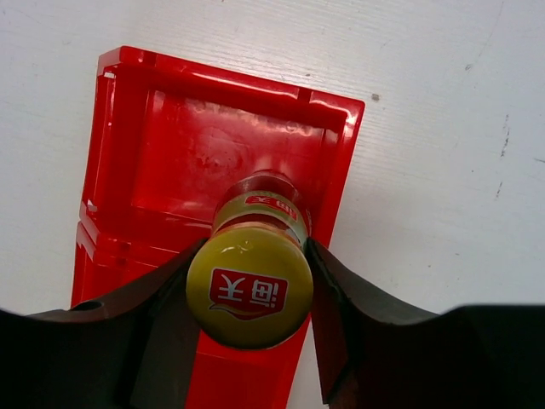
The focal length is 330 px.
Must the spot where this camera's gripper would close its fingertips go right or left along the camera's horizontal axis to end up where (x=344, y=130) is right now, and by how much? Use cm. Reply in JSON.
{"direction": "right", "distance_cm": 4.7}

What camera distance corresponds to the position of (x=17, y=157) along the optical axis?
0.274 metres

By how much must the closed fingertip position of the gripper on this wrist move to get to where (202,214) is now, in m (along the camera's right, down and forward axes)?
(-0.052, -0.013, 0.129)

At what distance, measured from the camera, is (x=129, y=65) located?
190 mm

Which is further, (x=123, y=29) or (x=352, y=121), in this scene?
(x=123, y=29)

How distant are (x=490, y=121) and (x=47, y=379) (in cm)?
31.2

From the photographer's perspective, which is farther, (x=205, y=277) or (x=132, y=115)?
(x=132, y=115)

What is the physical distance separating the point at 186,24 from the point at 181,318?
0.233 meters

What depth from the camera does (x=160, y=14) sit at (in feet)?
0.826

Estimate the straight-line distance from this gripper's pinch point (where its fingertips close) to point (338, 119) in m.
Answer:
0.090

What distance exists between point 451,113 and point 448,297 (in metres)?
0.156

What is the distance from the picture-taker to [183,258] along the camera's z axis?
0.379 feet

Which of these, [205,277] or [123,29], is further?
[123,29]

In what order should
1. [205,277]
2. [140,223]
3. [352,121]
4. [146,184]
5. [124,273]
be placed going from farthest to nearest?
[146,184] > [140,223] > [124,273] > [352,121] > [205,277]

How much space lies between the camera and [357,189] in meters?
0.274

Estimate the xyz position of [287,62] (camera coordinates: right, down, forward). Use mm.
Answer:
(11, -113, 257)

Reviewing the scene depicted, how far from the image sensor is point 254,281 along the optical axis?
0.096 m

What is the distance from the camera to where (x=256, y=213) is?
11.5 centimetres

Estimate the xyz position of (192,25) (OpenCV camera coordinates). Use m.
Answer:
(-0.061, -0.140, 0.253)

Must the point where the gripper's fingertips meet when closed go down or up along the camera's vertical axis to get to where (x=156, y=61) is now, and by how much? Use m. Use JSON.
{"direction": "up", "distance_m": 0.099}

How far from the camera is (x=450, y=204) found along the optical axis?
0.275 meters

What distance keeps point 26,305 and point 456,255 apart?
382 millimetres

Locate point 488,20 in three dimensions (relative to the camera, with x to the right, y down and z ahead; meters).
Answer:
(0.163, -0.143, 0.249)

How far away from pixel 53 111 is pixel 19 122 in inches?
1.20

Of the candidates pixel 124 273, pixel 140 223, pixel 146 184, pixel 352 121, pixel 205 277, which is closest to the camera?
pixel 205 277

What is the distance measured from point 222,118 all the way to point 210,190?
0.193 feet

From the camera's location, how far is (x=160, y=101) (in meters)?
0.261
